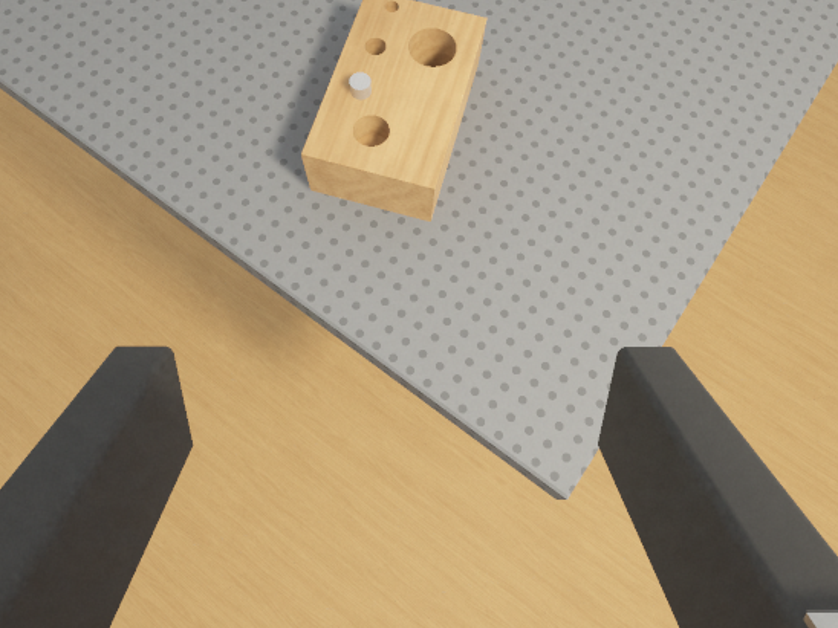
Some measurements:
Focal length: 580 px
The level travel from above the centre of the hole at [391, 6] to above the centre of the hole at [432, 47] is 46 millimeters.
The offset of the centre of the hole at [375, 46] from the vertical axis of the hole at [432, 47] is 40 millimeters.
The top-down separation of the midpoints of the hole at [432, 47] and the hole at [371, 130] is 81 millimeters.
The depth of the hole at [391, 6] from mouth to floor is 6 millimeters.
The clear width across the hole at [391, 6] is 10 millimeters.
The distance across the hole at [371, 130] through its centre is 25 millimeters.
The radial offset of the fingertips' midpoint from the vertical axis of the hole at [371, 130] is 219 millimeters.
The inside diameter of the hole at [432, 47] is 34 millimeters.
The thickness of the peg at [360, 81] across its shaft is 14 millimeters.
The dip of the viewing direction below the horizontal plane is 72 deg.
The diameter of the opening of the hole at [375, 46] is 15 millimeters.
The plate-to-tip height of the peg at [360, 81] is 10 millimeters.
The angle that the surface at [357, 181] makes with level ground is 90 deg.
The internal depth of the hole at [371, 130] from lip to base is 21 millimeters.
